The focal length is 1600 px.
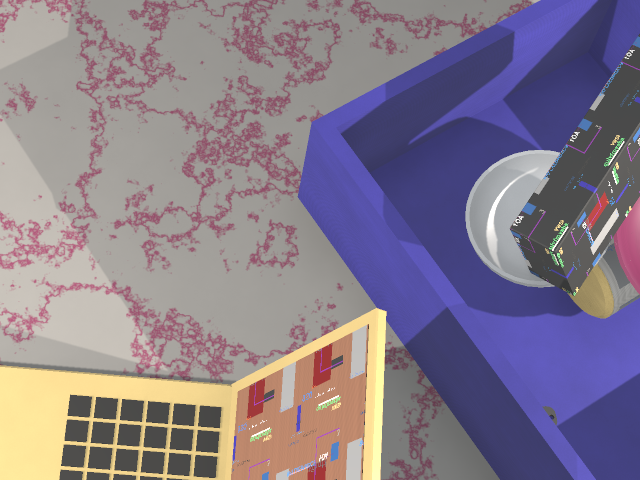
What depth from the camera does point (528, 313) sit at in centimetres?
124.4

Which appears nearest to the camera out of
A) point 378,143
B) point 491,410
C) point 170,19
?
point 491,410

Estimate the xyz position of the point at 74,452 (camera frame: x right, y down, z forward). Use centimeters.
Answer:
(-17.7, 15.3, 114.9)

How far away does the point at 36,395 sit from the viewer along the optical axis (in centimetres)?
116.6

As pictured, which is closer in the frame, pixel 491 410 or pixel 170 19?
pixel 491 410

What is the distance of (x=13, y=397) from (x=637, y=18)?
566 mm

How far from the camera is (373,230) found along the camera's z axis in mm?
1162

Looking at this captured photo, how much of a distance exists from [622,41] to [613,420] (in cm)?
31.2

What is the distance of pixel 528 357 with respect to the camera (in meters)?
1.227

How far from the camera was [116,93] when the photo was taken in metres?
1.296

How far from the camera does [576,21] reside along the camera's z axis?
1277 mm

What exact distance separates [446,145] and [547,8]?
14.4 cm

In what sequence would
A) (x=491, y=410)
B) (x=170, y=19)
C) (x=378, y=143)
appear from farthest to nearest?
(x=170, y=19)
(x=378, y=143)
(x=491, y=410)

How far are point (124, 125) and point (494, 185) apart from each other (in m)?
0.302

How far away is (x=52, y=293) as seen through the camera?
3.986ft

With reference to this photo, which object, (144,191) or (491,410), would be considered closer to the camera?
(491,410)

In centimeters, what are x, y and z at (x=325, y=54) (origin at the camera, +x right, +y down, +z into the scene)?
(0.5, -15.5, 133.1)

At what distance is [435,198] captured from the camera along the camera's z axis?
1279mm

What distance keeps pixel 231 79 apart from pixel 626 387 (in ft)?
1.322

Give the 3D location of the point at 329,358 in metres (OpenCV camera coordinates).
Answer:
(0.006, 0.080, 1.076)

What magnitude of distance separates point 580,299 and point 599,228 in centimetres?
12.0

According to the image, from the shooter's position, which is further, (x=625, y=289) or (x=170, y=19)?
(x=170, y=19)

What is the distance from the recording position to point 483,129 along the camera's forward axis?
1.311 meters
